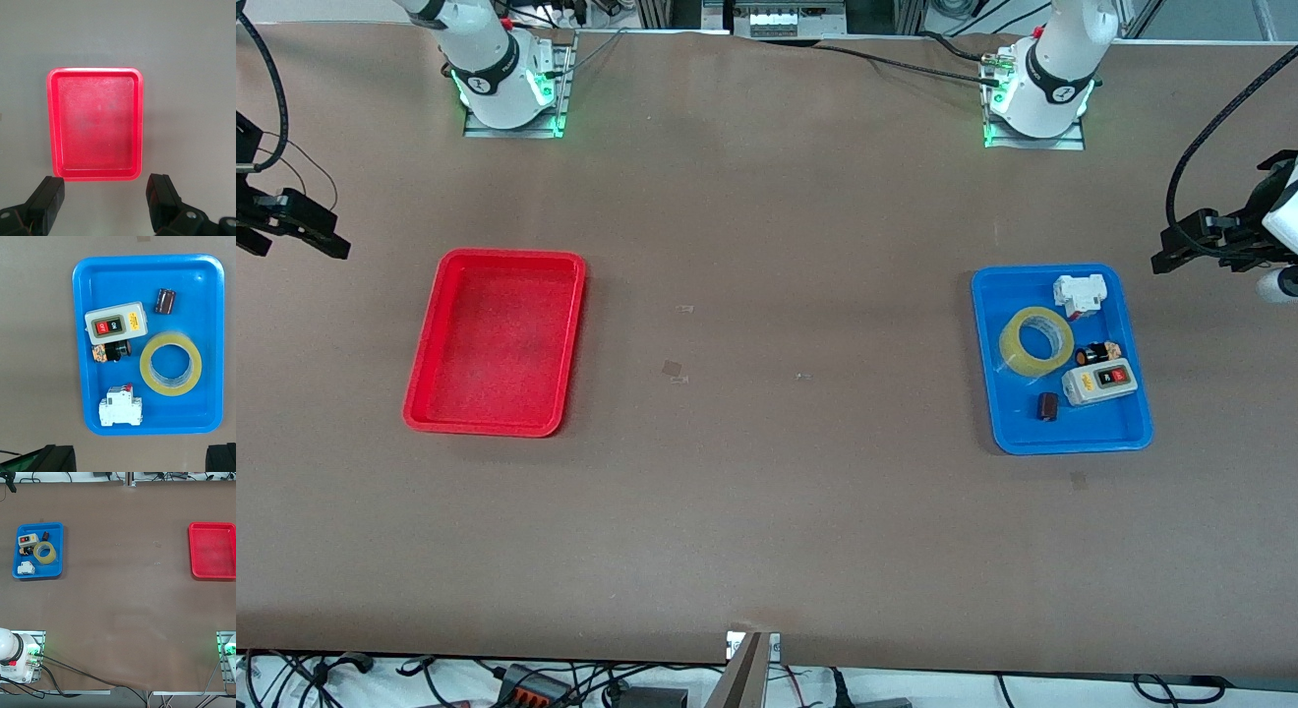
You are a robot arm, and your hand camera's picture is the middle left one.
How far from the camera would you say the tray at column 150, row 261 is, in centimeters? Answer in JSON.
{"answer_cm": 50.2}
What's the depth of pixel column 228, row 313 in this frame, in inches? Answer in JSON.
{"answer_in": 20.9}
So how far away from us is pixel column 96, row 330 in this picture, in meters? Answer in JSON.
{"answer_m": 0.515}
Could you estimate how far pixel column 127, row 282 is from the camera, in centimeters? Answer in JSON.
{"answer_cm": 54.3}
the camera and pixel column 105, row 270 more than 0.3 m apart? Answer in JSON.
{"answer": true}
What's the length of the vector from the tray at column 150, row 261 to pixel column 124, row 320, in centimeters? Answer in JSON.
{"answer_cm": 10.9}
